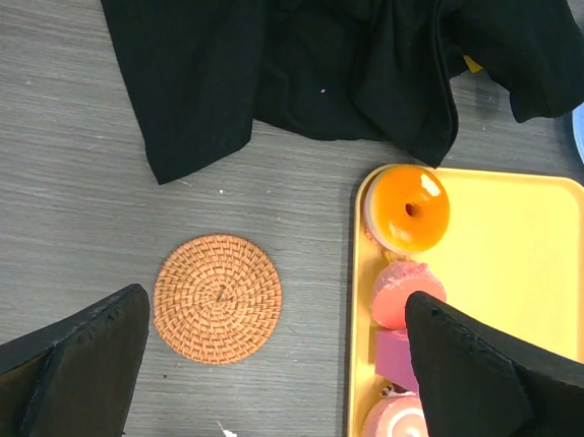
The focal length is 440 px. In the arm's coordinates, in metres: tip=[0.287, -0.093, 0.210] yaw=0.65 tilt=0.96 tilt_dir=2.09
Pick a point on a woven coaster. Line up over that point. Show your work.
Woven coaster: pixel (217, 294)
Where the gripper would land: (229, 289)
Offset right in the picture ≈ -0.009 m
Offset up in the picture ≈ -0.004 m
Picture right, in the arm's axes = (cos(yaw), sin(yaw)) = (cos(0.65), sin(0.65)) = (0.796, 0.605)
Picture up, in the arm's axes = (-sin(yaw), cos(yaw)) = (-0.605, 0.796)
Move = offset right × picture right + offset up × picture up = -0.009 × (0.796, 0.605) + (-0.004) × (-0.605, 0.796) = (-0.005, -0.009) m
Target = tip + move = (0.287, -0.093) + (-0.005, -0.009) = (0.282, -0.102) m
Length of the move = √((-0.005)² + (-0.009)²) = 0.010 m
Already lined up (within 0.02 m)? 0.010 < 0.02, so yes
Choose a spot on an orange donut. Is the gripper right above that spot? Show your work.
Orange donut: pixel (406, 210)
Where the gripper would land: (229, 289)
Offset right in the picture ≈ 0.134 m
Offset up in the picture ≈ 0.060 m
Picture right, in the arm's axes = (cos(yaw), sin(yaw)) = (cos(0.65), sin(0.65)) = (0.796, 0.605)
Picture up, in the arm's axes = (-sin(yaw), cos(yaw)) = (-0.605, 0.796)
Move = offset right × picture right + offset up × picture up = 0.134 × (0.796, 0.605) + 0.060 × (-0.605, 0.796) = (0.070, 0.129) m
Target = tip + move = (0.287, -0.093) + (0.070, 0.129) = (0.357, 0.036) m
Length of the move = √(0.070² + 0.129²) = 0.147 m
Lined up (within 0.02 m)? 0.147 ≥ 0.02, so no
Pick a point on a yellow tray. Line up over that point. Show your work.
Yellow tray: pixel (511, 258)
Where the gripper would land: (229, 289)
Offset right in the picture ≈ 0.242 m
Offset up in the picture ≈ 0.026 m
Picture right, in the arm's axes = (cos(yaw), sin(yaw)) = (cos(0.65), sin(0.65)) = (0.796, 0.605)
Picture up, in the arm's axes = (-sin(yaw), cos(yaw)) = (-0.605, 0.796)
Move = offset right × picture right + offset up × picture up = 0.242 × (0.796, 0.605) + 0.026 × (-0.605, 0.796) = (0.177, 0.167) m
Target = tip + move = (0.287, -0.093) + (0.177, 0.167) = (0.464, 0.074) m
Length of the move = √(0.177² + 0.167²) = 0.243 m
Already lined up (within 0.02 m)? 0.243 ≥ 0.02, so no
